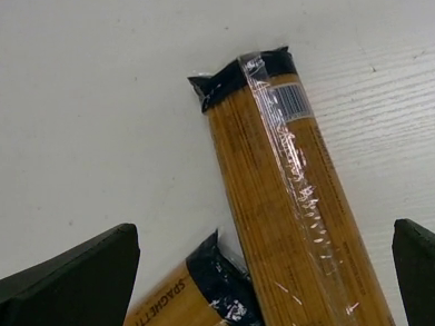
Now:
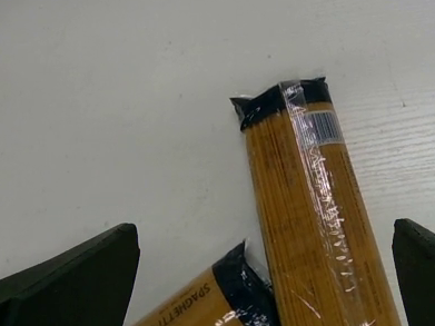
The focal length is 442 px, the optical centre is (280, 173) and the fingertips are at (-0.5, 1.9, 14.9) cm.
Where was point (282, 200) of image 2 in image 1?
[252, 184]
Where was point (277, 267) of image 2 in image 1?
[253, 255]
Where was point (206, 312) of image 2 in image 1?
[183, 308]
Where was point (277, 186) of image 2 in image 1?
[246, 169]
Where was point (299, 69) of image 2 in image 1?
[259, 39]
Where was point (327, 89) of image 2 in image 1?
[291, 59]
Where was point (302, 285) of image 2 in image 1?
[280, 272]
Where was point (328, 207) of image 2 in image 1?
[301, 187]
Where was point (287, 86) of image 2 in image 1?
[247, 60]
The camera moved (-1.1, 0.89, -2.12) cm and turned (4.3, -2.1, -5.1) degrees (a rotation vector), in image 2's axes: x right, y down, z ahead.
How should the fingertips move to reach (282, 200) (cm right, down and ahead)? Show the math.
Match in image 1: (252, 184)
Lens distortion: small
Corrected for the turn = (252, 184) rotated by (-4.3, 2.1, 5.1) degrees = (266, 215)
Shift in x = 266 - 282 = -16 px
Pixels from centre = 266 - 280 = -14 px
Depth = (focal length * move right - pixels from centre * move ahead) / shift = (442 * (-1.1) - (-14) * (-2.12)) / (-16) = (-486.2 - 29.68) / (-16) = -515.88 / (-16) = 32.2 cm
Right of the camera = (x - centre x) * depth / focal length = (282 - 280) * 32.2 / 442 = 0.1 cm
Down from the camera = (y - centre y) * depth / focal length = (200 - 173) * 32.2 / 442 = 2.0 cm
Offset = (right, down, depth) - fingertips = (0.1, 2.0, 32.2) - (-0.5, 1.9, 14.9) = (0.6, 0.1, 17.3) cm
Is that point where the fingertips would close? no
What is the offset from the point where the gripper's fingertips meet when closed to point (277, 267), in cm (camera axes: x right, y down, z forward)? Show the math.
Match in image 1: (253, 255)
Lens distortion: small
Corrected for the turn = (253, 255) rotated by (-4.3, 2.1, 5.1) degrees = (260, 288)
Shift in y = 288 - 267 = 21 px
Pixels from centre = 288 - 173 = 115 px
Depth = (focal length * move down - pixels from centre * move ahead) / shift = (442 * 0.89 - 115 * (-2.12)) / 21 = (393.38 - (-243.8)) / 21 = 637.18 / 21 = 30.3 cm
Right of the camera = (x - centre x) * depth / focal length = (277 - 280) * 30.3 / 442 = -0.2 cm
Down from the camera = (y - centre y) * depth / focal length = (267 - 173) * 30.3 / 442 = 6.4 cm
Offset = (right, down, depth) - fingertips = (-0.2, 6.4, 30.3) - (-0.5, 1.9, 14.9) = (0.3, 4.5, 15.4) cm
Is that point where the fingertips would close? no
